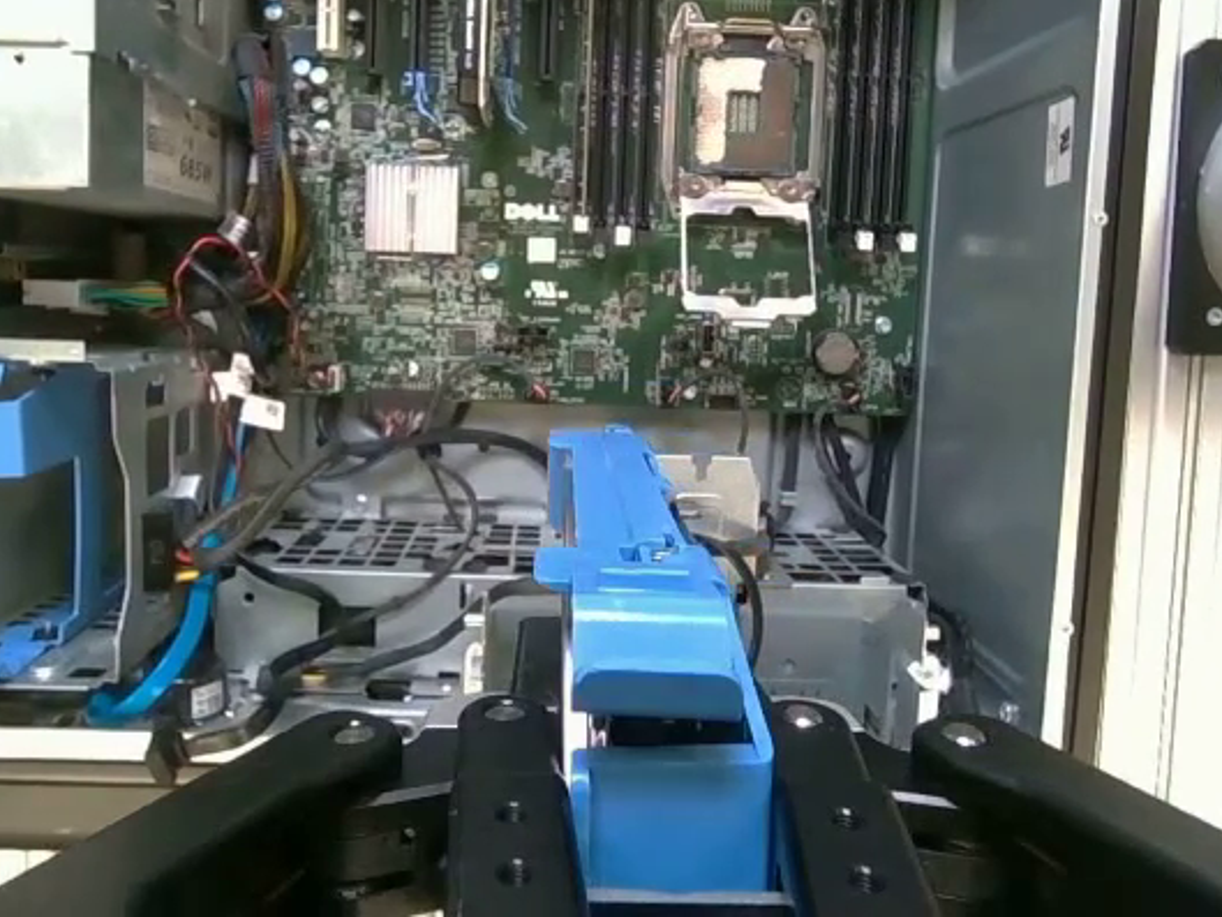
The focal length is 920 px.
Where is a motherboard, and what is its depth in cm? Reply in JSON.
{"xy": [608, 61], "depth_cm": 43.9}
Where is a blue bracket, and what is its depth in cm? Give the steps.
Pixel: (671, 818)
Edge pixels: (570, 675), (741, 648)
Apparent span = √((741 - 570)² + (675 - 648)²) = 173 px
Physical span ≈ 2.0 cm
Distance from the camera = focal length × physical span / apparent span = 920 × 2.0 / 173 = 10.6 cm
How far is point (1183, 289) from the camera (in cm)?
47.8
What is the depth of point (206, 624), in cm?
35.0
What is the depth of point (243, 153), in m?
0.446
